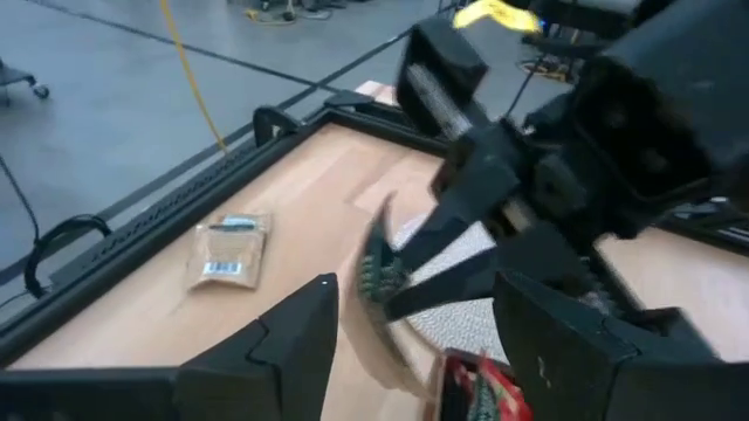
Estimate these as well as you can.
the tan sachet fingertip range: 297 mm.
